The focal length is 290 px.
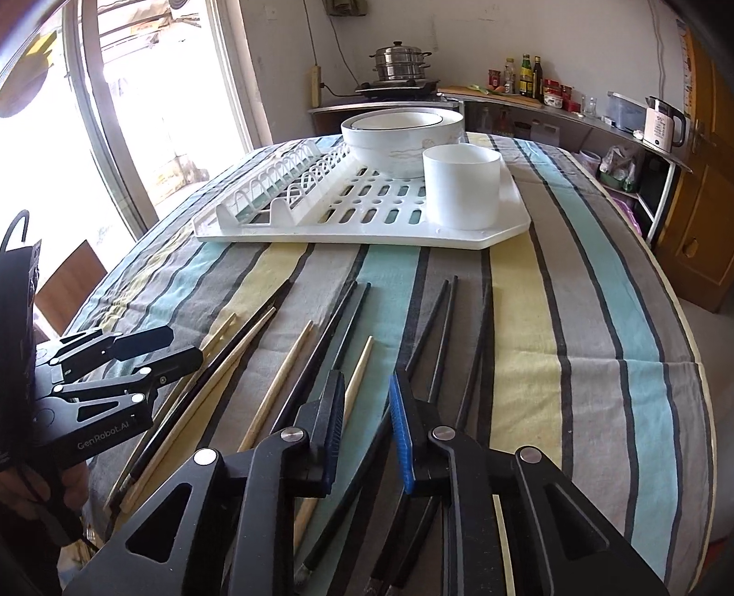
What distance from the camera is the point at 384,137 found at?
270mm

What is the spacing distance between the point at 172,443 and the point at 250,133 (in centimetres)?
132.6

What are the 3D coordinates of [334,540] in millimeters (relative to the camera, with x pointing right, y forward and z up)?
(-15, 98, -114)

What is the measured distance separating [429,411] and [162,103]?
9.526ft

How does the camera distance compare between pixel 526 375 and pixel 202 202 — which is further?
pixel 202 202

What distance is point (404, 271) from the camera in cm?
22.0

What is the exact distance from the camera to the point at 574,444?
110 mm

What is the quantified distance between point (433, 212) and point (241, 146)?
1.29 m

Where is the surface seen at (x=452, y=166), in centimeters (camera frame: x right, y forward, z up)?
(6.5, 19.4, 10.0)

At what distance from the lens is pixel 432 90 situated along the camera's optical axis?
1126mm

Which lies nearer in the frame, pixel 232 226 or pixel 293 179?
pixel 232 226

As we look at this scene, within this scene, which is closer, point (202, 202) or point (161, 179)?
point (202, 202)

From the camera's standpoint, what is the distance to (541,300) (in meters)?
0.18

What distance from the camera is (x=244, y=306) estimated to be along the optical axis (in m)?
0.22

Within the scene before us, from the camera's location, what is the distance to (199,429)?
0.473 ft

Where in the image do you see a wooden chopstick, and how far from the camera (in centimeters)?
(357, 382), 15.7 centimeters

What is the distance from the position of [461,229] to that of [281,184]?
264 mm

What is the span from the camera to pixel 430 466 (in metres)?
0.07
